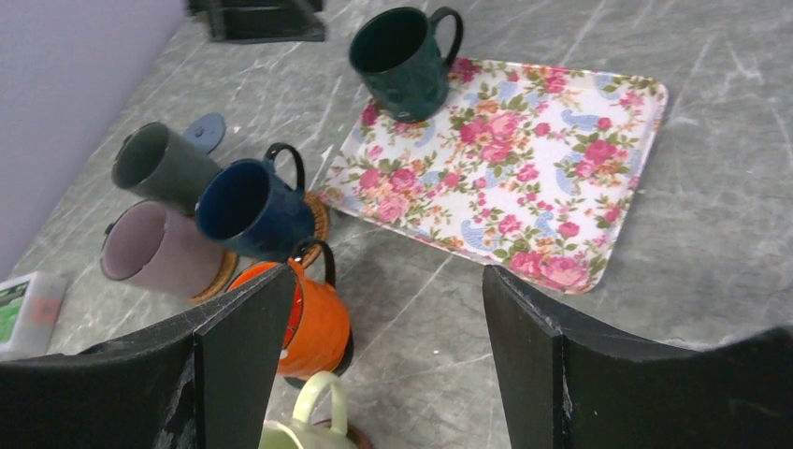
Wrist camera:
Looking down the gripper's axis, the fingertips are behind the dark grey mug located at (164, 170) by 10 in.
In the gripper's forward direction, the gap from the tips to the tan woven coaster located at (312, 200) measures 9 in.
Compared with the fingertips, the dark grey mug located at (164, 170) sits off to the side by 10 in to the left.
